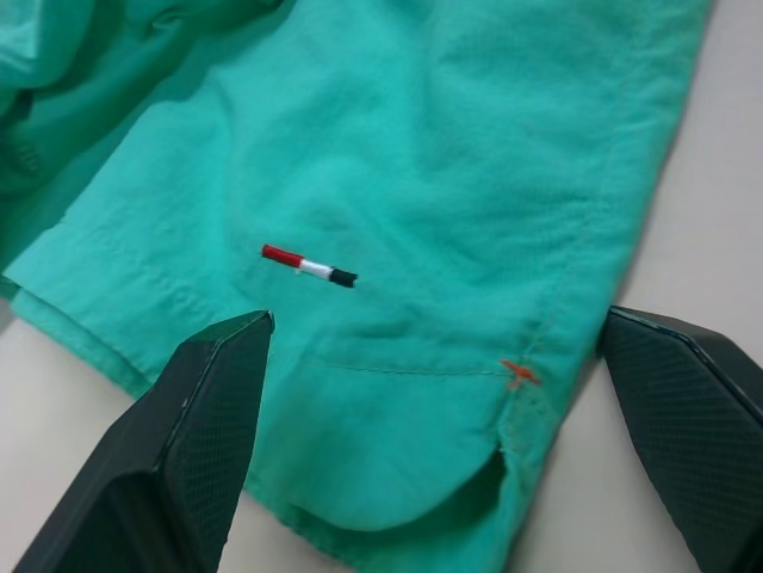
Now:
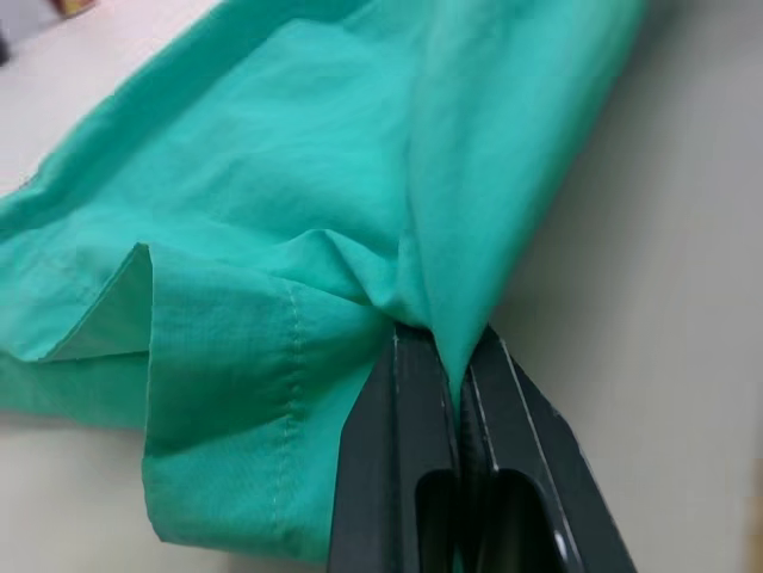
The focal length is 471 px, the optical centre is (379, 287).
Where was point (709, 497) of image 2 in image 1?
out of view
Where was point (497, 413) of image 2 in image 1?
on the gripper
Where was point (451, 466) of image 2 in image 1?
on the gripper
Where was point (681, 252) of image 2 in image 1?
out of view
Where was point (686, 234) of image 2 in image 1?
out of view
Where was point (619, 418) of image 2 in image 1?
out of view
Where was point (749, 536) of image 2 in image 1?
out of view
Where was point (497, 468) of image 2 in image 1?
on the gripper
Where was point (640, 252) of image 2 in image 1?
out of view
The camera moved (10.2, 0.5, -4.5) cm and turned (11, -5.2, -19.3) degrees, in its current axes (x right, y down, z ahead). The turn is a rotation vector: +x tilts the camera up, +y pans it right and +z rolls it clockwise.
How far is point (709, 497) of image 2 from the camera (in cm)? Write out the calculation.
Same point in image 1: out of view, so can't triangulate
Depth ~ 8.6 cm
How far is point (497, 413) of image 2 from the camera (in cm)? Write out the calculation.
Same point in image 1: it moves with the camera, so can't triangulate
Depth ~ 6.4 cm
